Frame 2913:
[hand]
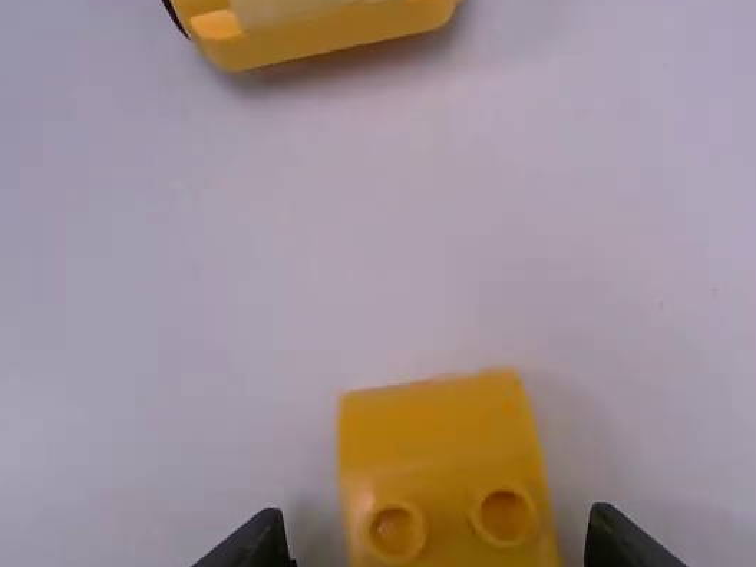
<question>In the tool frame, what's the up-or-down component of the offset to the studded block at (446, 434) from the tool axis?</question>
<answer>2.2 cm up</answer>
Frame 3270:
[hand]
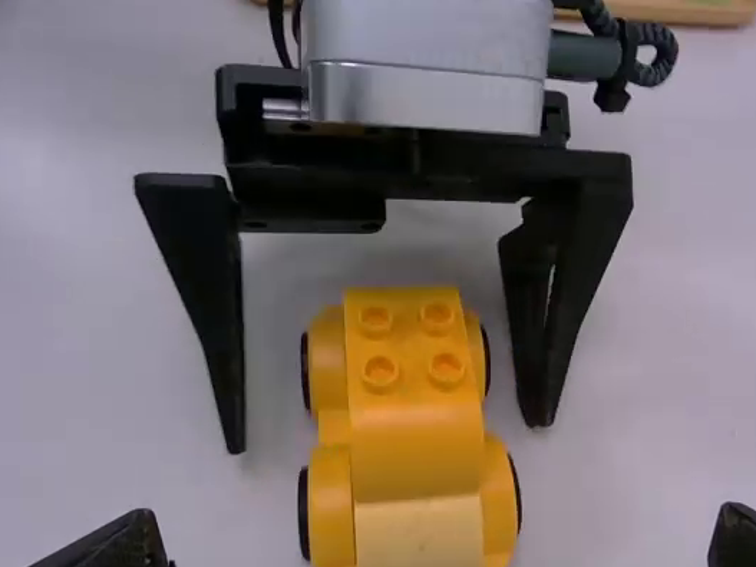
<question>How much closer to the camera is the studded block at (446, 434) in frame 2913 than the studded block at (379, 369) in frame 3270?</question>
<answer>6.5 cm</answer>
